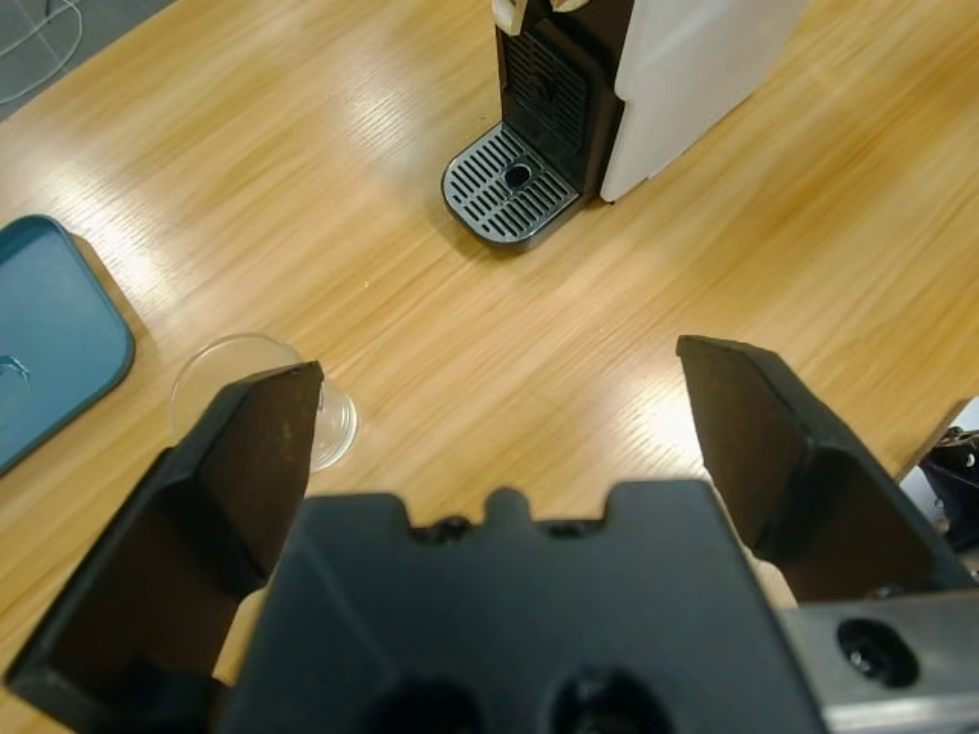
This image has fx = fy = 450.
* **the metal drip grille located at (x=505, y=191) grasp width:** 8 centimeters.
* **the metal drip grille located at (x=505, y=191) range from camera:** 32 centimeters.
